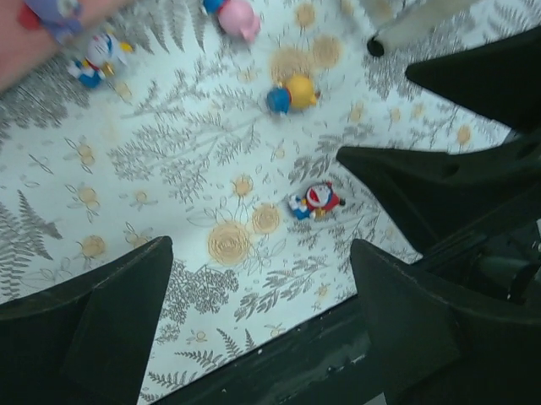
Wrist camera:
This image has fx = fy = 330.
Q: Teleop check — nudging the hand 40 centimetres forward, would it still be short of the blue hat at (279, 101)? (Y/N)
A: N
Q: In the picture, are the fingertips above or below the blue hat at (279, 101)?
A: Below
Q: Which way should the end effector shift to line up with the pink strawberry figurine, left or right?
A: Left
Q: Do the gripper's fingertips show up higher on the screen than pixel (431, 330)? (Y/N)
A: Y
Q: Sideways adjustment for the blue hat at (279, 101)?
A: Right by 1.4 centimetres
